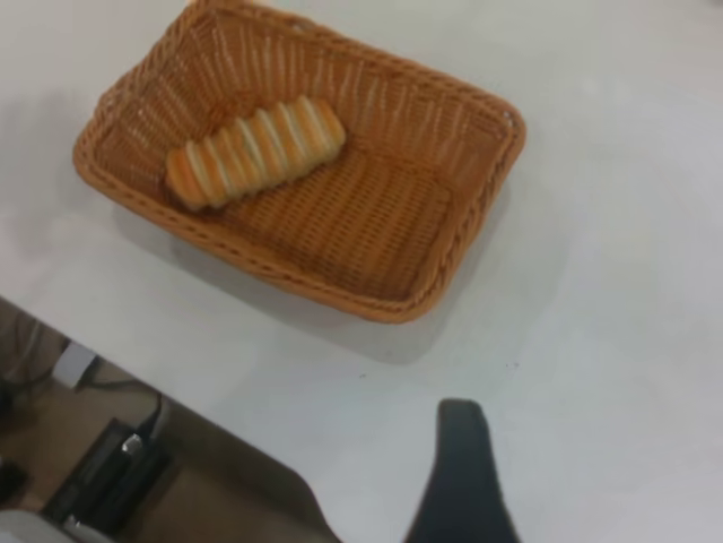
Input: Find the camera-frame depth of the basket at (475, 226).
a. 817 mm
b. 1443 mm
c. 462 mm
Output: c
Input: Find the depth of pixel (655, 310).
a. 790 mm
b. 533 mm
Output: b
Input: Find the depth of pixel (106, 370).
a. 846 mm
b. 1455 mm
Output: b
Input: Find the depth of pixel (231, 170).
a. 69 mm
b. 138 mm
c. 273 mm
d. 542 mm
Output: d
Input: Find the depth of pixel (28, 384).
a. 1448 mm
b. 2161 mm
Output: a
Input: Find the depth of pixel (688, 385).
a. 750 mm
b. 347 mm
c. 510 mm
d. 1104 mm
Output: c
